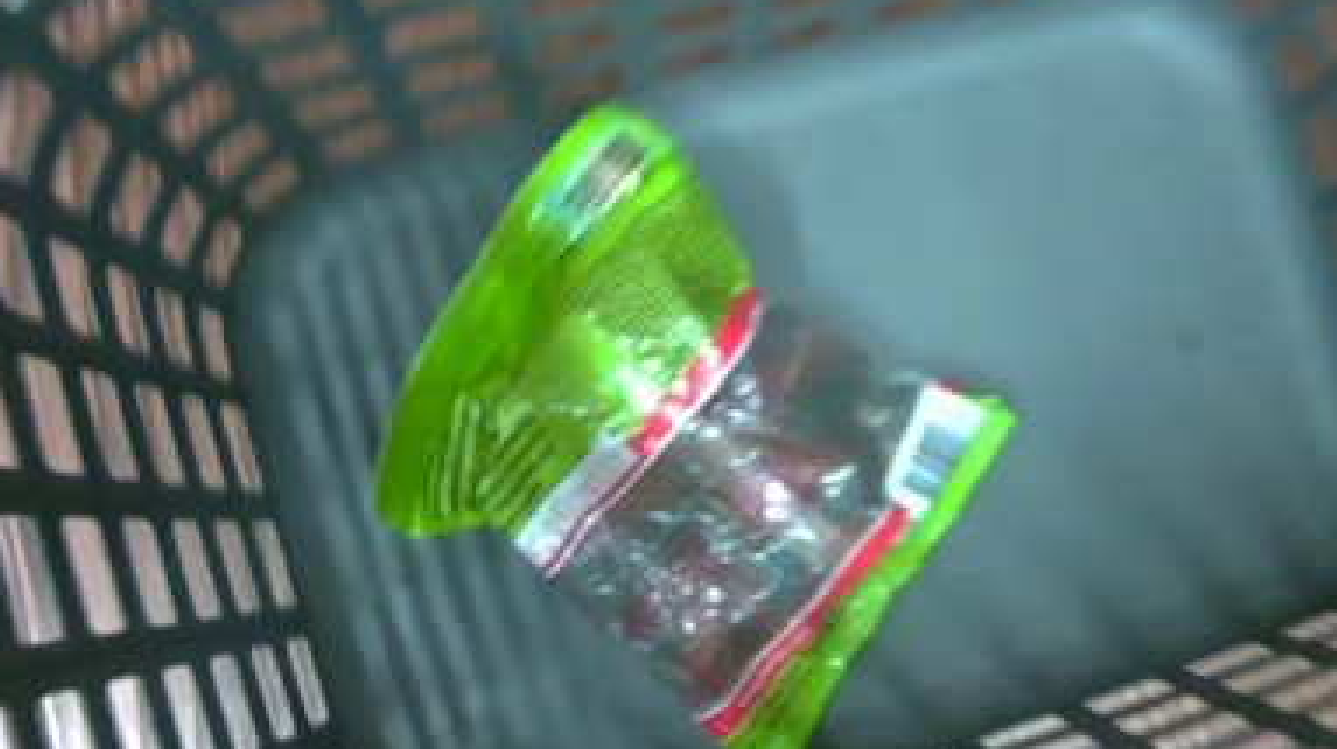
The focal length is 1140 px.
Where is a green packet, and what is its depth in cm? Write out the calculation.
Location: (722, 470)
Edge pixels: (462, 282), (896, 591)
Size in the image = √((896 - 462)² + (591 - 282)²) = 533 px
Actual size ≈ 15.4 cm
Depth = focal length · actual size / size in the image = 1140 · 15.4 / 533 = 32.9 cm
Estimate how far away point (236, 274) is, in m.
0.344
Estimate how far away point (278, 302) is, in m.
0.356
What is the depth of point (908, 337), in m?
0.383
